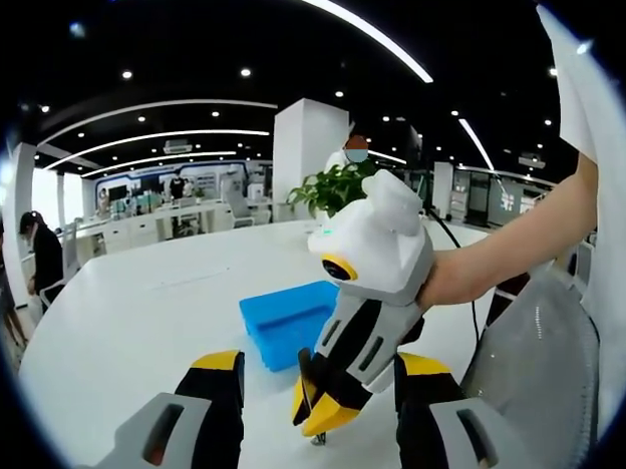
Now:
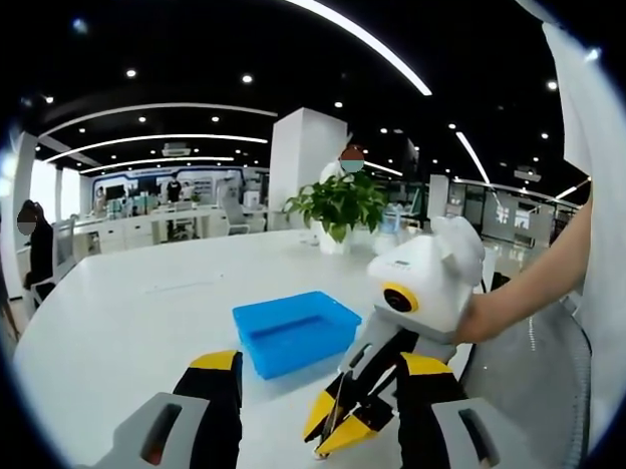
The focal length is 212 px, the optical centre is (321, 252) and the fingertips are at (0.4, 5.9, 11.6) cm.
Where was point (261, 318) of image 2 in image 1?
[268, 309]
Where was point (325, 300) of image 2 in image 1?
[332, 289]
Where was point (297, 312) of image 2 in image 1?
[304, 302]
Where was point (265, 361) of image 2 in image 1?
[272, 353]
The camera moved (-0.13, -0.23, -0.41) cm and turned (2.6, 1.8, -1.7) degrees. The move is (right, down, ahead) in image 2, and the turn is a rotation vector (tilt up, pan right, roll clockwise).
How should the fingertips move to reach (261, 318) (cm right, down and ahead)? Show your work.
Match in image 1: (268, 309)
Lens distortion: small
Without the rotation = (268, 309) rotated by (-2.6, -1.8, 1.7) degrees = (258, 318)
Disparity in x = 258 − 261 = -3 px, too small to triangulate
Depth by eye ≈ 32.9 cm
Right of the camera ≈ -9.9 cm
Down from the camera ≈ 10.9 cm
Offset = (right, down, depth) − fingertips = (-9.9, 10.9, 32.9) − (0.4, 5.9, 11.6) = (-10.3, 5.0, 21.3) cm
Is that point where the fingertips would close? no
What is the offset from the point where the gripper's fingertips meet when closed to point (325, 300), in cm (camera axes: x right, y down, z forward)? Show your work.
Match in image 1: (332, 289)
Lens distortion: small
Without the rotation = (332, 289) rotated by (-2.6, -1.8, 1.7) degrees = (324, 299)
Disparity in x = 324 − 325 = -1 px, too small to triangulate
Depth by eye ≈ 37.6 cm
Right of the camera ≈ 0.7 cm
Down from the camera ≈ 8.7 cm
Offset = (right, down, depth) − fingertips = (0.7, 8.7, 37.6) − (0.4, 5.9, 11.6) = (0.3, 2.8, 26.0) cm
Is that point where the fingertips would close? no
